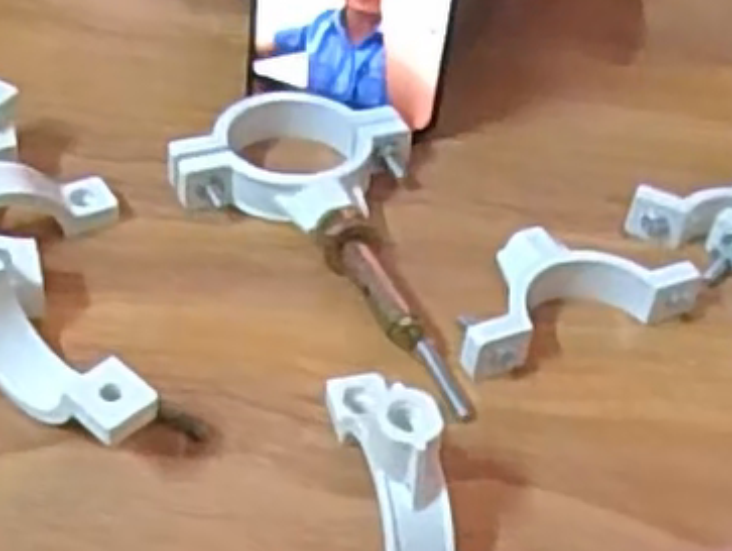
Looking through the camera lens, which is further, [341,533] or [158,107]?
[158,107]

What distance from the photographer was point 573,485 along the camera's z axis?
0.372 meters

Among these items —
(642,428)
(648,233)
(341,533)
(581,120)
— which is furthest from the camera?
(581,120)

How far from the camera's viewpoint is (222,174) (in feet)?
1.444

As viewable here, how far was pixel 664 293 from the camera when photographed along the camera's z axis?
421 mm

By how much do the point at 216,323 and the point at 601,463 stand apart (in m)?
0.130

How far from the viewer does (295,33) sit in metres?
0.464

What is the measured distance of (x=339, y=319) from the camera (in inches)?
16.24

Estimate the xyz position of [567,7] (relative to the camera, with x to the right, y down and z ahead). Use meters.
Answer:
(0.094, -0.125, 0.571)

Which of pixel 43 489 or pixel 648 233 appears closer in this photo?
pixel 43 489

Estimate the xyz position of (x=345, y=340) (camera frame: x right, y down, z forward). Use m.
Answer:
(-0.007, 0.021, 0.405)

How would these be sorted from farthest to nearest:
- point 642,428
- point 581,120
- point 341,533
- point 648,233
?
point 581,120 → point 648,233 → point 642,428 → point 341,533

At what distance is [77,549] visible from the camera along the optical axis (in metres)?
0.338

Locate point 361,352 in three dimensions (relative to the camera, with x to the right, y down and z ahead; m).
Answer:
(-0.001, 0.025, 0.401)

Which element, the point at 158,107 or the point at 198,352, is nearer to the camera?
the point at 198,352

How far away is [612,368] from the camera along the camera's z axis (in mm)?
411

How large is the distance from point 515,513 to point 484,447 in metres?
0.024

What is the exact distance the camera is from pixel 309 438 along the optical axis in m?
0.374

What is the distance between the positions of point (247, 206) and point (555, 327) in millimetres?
117

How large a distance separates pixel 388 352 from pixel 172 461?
0.079 meters

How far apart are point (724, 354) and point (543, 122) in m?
0.135

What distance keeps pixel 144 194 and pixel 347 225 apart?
0.261ft

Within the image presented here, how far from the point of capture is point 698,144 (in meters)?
0.510
